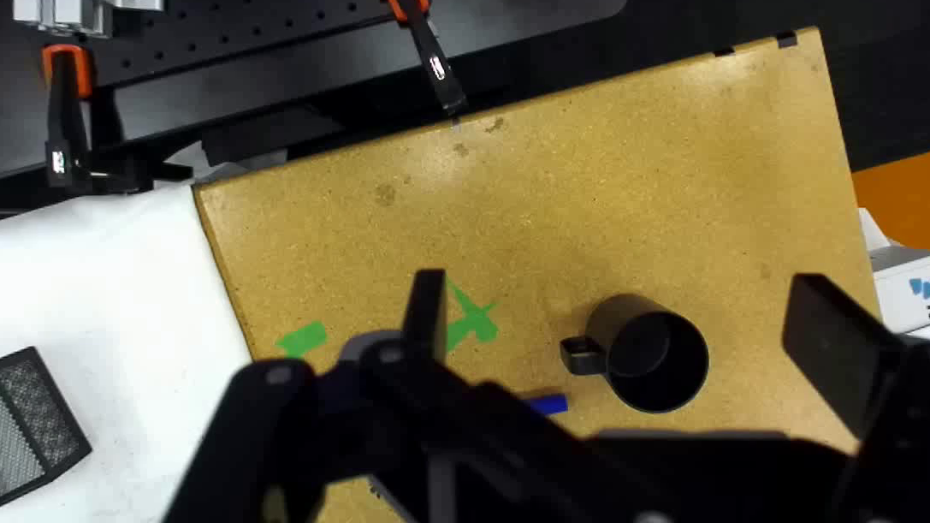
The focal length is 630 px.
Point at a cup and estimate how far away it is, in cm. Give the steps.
Pixel: (642, 348)
Endpoints: (588, 323), (700, 386)
Span in the image = sqrt((700 - 588)^2 + (386 - 323)^2) = 129 px
Actual span: about 10.8 cm
Distance = focal length * actual span / span in the image = 630 * 10.8 / 129 = 52.7 cm
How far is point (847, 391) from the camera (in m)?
0.134
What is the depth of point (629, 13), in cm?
129.8
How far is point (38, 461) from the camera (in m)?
0.504
